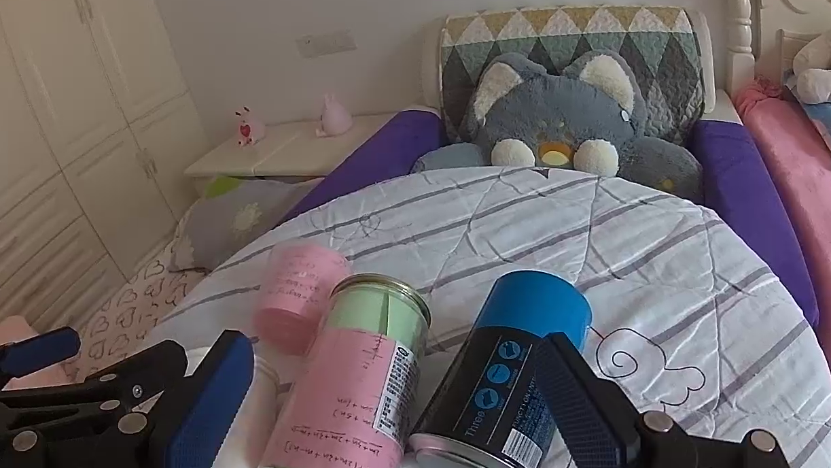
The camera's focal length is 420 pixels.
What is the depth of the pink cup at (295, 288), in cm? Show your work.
Physical size ≈ 8.2 cm
Opposite edges: (267, 341), (319, 246)
Apparent size = √((319 - 267)² + (341 - 246)²) = 108 px
Depth = focal length · physical size / apparent size = 420 · 8.2 / 108 = 31.9 cm
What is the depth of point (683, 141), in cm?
76.6
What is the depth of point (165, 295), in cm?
122.5
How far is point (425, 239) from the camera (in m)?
0.383
